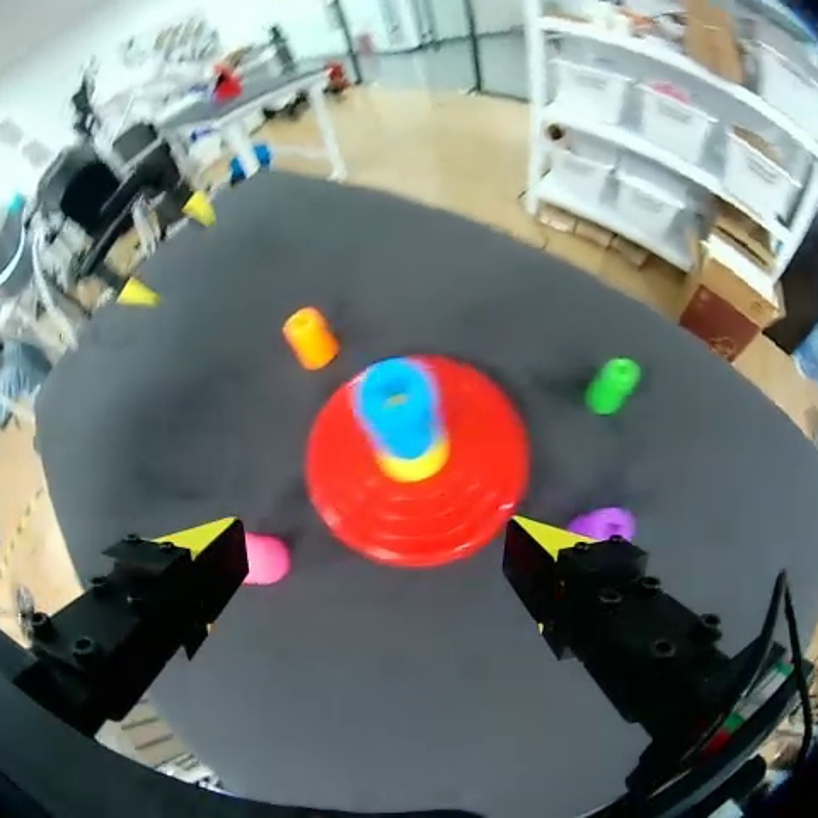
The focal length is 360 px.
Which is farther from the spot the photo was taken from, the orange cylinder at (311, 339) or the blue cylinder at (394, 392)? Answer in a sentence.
Between the orange cylinder at (311, 339) and the blue cylinder at (394, 392), the one lying at greater depth is the orange cylinder.

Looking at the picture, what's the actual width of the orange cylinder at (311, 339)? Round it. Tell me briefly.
The orange cylinder at (311, 339) is roughly 4 cm across.

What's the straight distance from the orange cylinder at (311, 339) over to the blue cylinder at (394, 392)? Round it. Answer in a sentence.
Taking depth into account, the orange cylinder at (311, 339) and the blue cylinder at (394, 392) are 15 cm apart.

